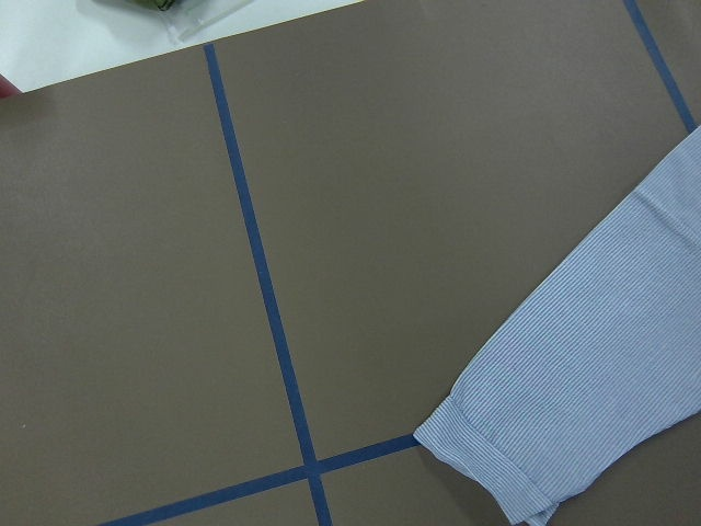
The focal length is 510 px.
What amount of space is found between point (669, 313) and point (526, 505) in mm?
194

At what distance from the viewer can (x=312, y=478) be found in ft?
1.30

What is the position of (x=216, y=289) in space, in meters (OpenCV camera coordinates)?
(-0.115, 0.020, 0.434)

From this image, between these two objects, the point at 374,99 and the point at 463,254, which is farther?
the point at 374,99

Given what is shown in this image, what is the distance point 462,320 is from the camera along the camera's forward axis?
42.2 cm

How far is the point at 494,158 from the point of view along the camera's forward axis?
17.86 inches

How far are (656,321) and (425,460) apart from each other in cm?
21.9

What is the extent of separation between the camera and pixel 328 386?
413 mm

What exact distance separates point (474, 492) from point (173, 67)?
1.508 ft

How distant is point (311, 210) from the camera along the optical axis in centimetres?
44.8

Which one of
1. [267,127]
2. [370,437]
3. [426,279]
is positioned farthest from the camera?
[267,127]

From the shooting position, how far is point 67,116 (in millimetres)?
478

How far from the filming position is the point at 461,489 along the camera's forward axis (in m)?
0.39

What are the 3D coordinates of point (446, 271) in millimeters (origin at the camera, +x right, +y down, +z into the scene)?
(81, 4, 431)

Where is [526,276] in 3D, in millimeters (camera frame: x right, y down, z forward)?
(147, 9, 429)

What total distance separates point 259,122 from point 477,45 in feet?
0.71

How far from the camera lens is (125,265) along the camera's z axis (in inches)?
17.40

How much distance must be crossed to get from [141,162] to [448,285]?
0.30m

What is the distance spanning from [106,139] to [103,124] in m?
0.02

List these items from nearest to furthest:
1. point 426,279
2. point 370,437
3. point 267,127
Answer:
point 370,437 < point 426,279 < point 267,127

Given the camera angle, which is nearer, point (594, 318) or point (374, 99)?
point (594, 318)

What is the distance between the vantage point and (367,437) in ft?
1.32

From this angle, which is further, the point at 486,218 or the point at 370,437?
the point at 486,218
